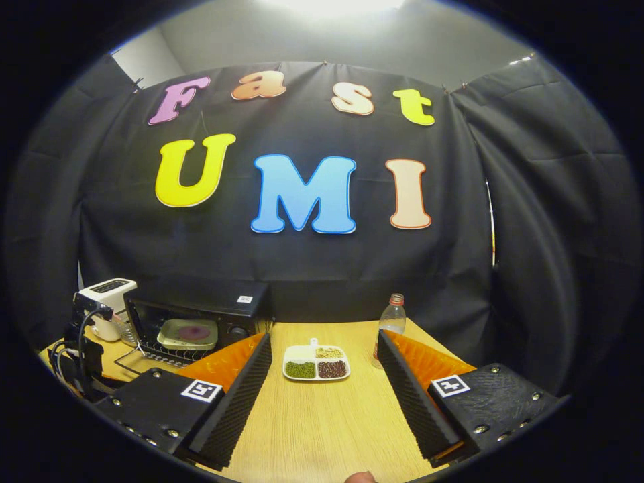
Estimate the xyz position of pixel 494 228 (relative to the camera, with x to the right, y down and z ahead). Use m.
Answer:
(0.737, -0.070, 0.698)

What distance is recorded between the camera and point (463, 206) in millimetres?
724

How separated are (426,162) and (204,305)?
2.907 feet

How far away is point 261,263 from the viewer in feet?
2.136

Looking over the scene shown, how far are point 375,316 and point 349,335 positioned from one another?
0.489 ft

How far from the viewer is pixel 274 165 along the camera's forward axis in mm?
645

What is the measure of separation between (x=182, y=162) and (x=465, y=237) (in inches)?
44.53

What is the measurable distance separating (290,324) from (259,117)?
2.752 ft

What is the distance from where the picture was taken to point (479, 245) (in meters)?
0.718

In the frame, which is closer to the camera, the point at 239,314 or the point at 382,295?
the point at 239,314

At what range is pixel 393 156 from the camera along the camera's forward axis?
2.296ft

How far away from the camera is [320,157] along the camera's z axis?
2.179 feet

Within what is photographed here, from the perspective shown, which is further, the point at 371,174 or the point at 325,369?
the point at 371,174

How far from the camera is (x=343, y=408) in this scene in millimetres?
278

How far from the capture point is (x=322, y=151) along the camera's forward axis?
2.180ft

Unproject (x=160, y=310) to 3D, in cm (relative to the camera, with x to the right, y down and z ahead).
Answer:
(-34.7, 16.6, 34.1)

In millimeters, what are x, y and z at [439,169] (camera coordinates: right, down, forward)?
(472, -332, 724)

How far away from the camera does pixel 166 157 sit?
0.589m

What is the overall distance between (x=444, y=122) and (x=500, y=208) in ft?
1.687

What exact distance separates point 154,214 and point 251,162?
0.419 metres

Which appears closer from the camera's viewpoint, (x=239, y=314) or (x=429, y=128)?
(x=239, y=314)
